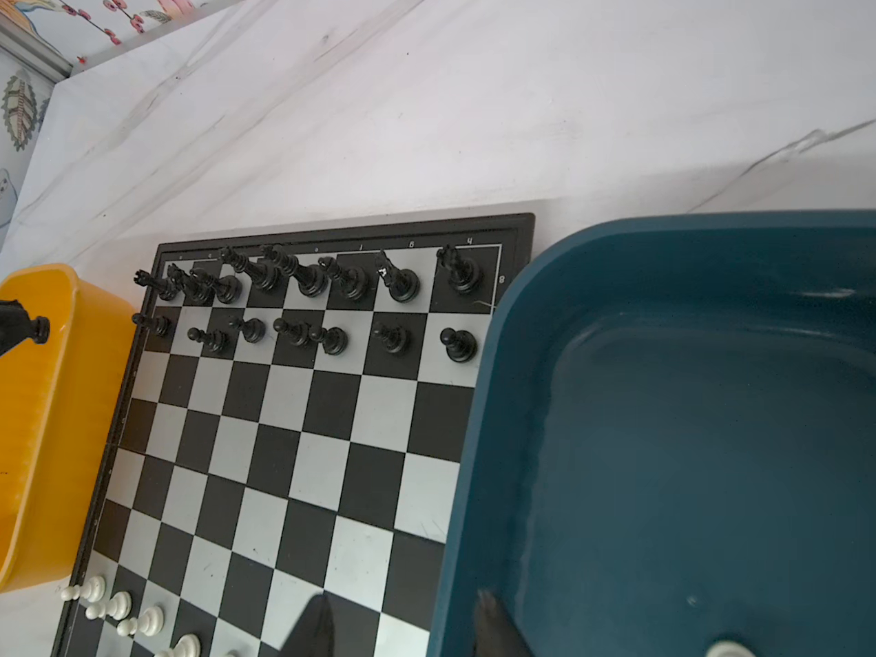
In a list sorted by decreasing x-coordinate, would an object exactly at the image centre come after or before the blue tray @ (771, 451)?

After

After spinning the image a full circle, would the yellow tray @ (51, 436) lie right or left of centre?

Left

